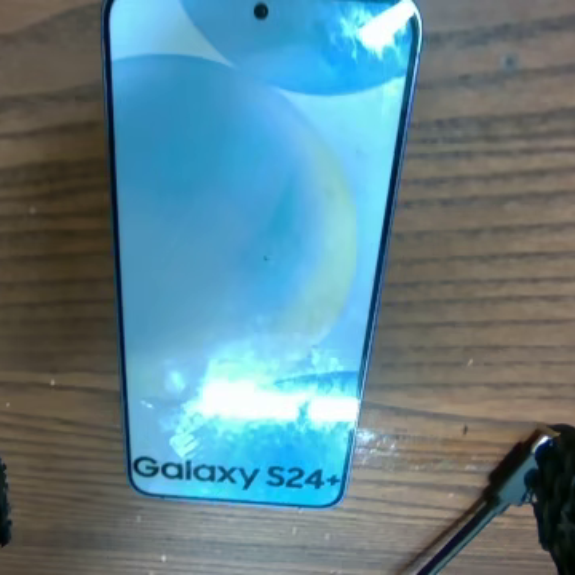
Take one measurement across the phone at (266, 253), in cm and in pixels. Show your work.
Real span ≈ 7.4 cm
Endpoints: (115, 253), (384, 253)
Span in pixels = 384 − 115 = 269 px
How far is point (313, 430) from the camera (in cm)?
16.6
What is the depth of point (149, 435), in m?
0.171
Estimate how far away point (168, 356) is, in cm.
15.7
